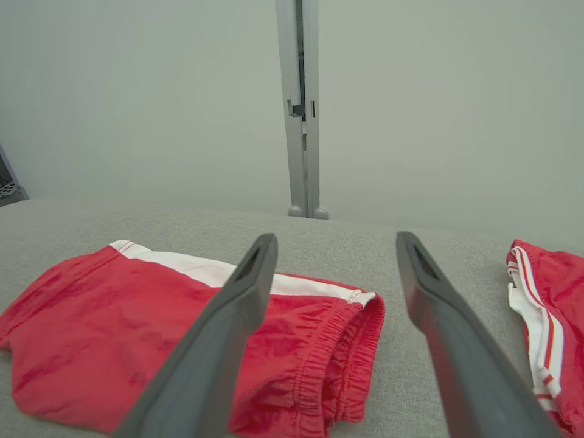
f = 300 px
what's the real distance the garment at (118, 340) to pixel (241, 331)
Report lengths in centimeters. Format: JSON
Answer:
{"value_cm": 22.0}
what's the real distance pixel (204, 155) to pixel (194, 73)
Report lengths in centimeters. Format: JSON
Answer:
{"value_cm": 19.5}
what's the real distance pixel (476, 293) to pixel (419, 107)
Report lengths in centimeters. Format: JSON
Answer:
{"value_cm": 43.4}
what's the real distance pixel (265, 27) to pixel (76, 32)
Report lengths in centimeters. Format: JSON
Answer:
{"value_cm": 48.3}
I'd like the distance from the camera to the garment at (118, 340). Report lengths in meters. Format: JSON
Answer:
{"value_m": 0.250}
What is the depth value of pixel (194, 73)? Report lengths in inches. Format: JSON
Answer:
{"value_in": 28.1}
